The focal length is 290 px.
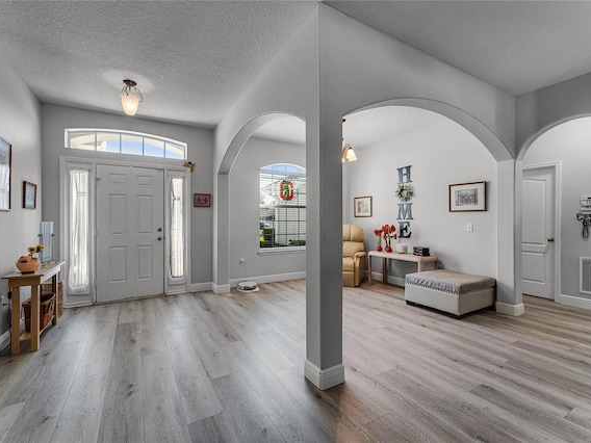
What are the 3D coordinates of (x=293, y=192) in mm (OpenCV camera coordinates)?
(-41, -612, 6138)

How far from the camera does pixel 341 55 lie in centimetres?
223

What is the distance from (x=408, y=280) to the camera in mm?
4209

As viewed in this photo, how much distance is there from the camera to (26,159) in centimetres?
327

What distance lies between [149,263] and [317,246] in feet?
11.4

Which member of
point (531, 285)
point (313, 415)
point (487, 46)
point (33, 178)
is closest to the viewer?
point (313, 415)

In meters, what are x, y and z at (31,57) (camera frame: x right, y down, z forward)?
(-2.61, -1.62, 2.77)

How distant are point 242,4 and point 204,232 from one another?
11.7ft

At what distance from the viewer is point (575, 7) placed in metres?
2.22

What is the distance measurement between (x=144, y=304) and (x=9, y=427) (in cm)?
255

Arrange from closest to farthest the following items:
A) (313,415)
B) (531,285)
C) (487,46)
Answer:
1. (313,415)
2. (487,46)
3. (531,285)

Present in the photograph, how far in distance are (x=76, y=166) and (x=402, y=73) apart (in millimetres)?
4407

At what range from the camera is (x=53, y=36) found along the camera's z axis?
2458mm

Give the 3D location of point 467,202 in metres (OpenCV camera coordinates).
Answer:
(2.64, -0.30, 4.48)

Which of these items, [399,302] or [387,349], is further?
[399,302]

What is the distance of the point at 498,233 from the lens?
13.0 ft

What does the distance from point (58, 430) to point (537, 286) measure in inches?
234

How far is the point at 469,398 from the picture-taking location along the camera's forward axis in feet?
6.66

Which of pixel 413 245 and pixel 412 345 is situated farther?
pixel 413 245

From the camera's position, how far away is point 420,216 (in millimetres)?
5162

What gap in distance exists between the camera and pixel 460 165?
181 inches

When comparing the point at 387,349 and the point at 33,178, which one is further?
the point at 33,178

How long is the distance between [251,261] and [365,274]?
243 centimetres
